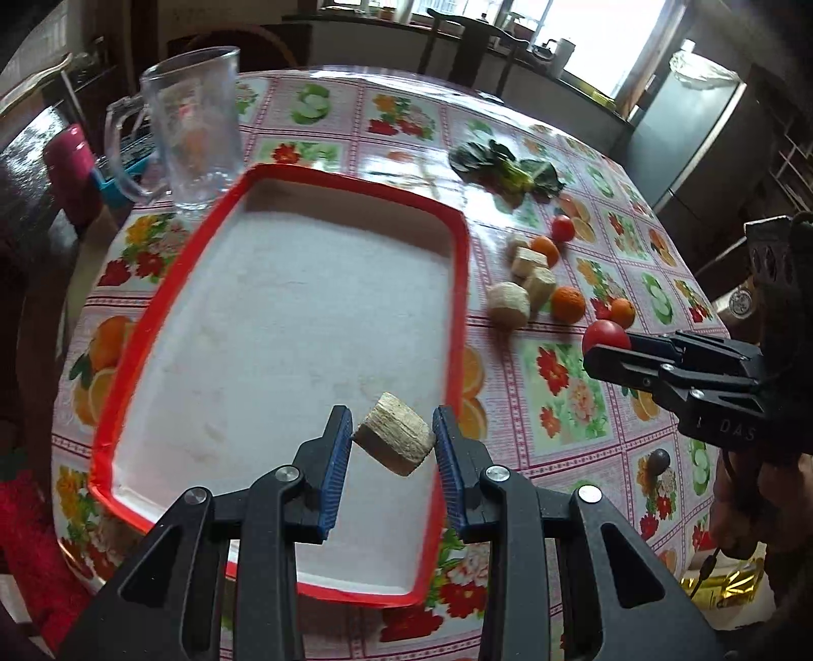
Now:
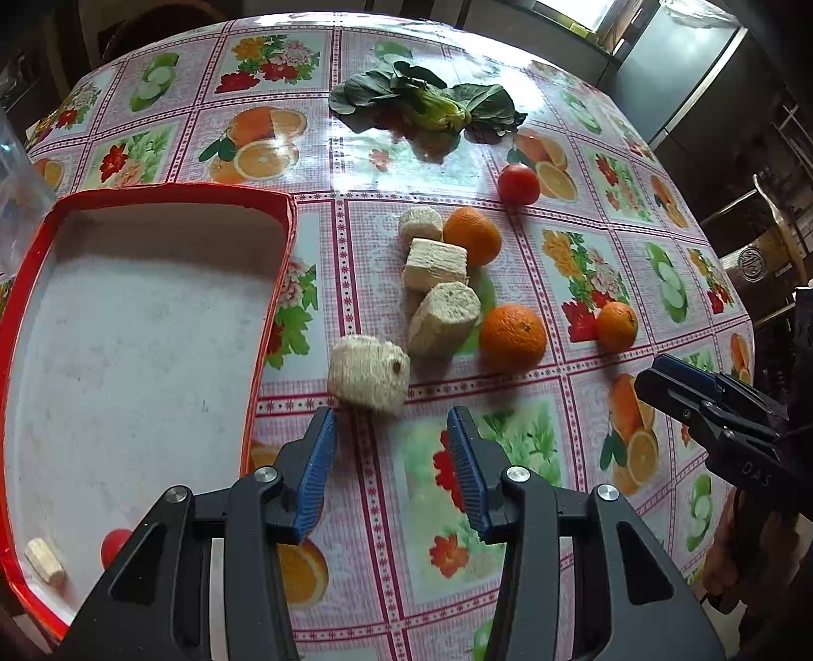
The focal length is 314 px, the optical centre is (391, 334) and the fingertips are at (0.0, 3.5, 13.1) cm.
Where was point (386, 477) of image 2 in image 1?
[515, 365]
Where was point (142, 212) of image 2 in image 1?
[336, 196]
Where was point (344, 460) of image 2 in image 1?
[493, 352]
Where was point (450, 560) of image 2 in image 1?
[551, 425]
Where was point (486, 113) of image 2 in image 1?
[542, 181]
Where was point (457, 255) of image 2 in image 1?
[541, 257]
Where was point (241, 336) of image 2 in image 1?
[430, 281]
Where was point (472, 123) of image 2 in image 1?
[534, 188]
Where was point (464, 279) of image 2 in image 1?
[547, 268]
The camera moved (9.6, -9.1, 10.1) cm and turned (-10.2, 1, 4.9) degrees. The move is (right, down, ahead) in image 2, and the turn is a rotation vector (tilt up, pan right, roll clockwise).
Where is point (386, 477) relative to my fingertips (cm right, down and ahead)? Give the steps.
Match in image 1: (515, 365)
Lens distortion: small
Without the rotation = (515, 365) rotated by (10.2, -1, -4.9) degrees = (509, 299)
Parallax in y = 299 - 477 = -178 px
Pixels from centre = 299 - 334 = -35 px
Depth = (focal length * move down - pixels from centre * move ahead) / parallax = (314 * (-9.1) - (-35) * 10.1) / (-178) = (-2857.4 - (-353.5)) / (-178) = -2503.9 / (-178) = 14.1 cm
Right of the camera ≈ -0.3 cm
Down from the camera ≈ 6.9 cm
Offset = (right, down, depth) - fingertips = (-0.3, 6.9, 14.1) - (0.0, 3.5, 13.1) = (-0.3, 3.4, 1.0) cm
Is that point where the fingertips would close? no
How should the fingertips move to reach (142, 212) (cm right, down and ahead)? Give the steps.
Match in image 1: (336, 196)
Lens distortion: too large to triangulate
Estimated depth ≈ 13.8 cm
Right of the camera ≈ -15.6 cm
Down from the camera ≈ -7.6 cm
Offset = (right, down, depth) - fingertips = (-15.6, -7.6, 13.8) - (0.0, 3.5, 13.1) = (-15.6, -11.1, 0.7) cm
Is that point where the fingertips would close? no
